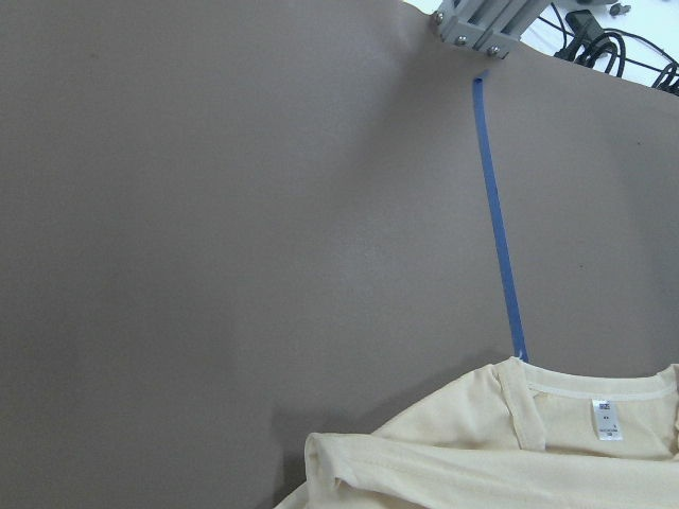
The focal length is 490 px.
- how much farther the surface at (634, 375) is than the surface at (46, 392): 136 millimetres
- lens-to-surface at (69, 432) distance: 220 millimetres
- depth gap the surface at (361, 118) vs the surface at (408, 329): 47 millimetres
- true distance the surface at (408, 329) to the surface at (579, 112): 287 millimetres
- camera proximity the surface at (579, 112) vs the surface at (230, 193): the surface at (230, 193)
- Euclidean distance the surface at (69, 432) to the surface at (46, 392): 21 millimetres
